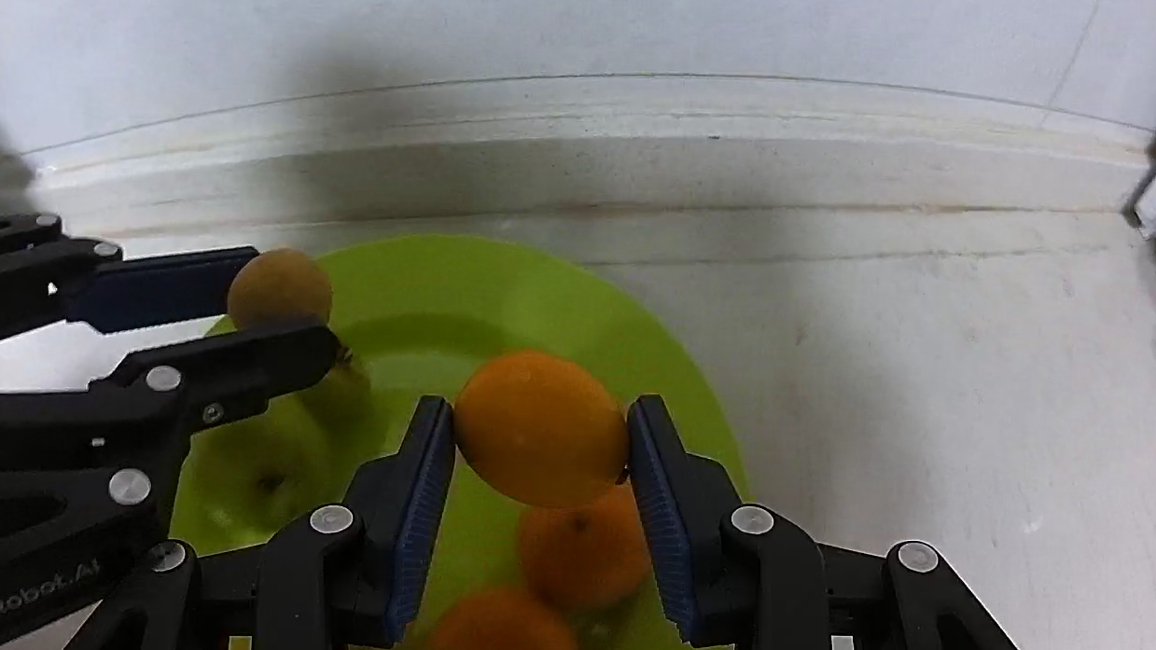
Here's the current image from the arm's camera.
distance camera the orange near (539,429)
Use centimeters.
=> 11.1 centimetres
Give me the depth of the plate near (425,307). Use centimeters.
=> 21.8 centimetres
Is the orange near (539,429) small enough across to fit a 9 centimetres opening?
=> yes
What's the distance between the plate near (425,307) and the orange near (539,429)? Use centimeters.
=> 11.7 centimetres
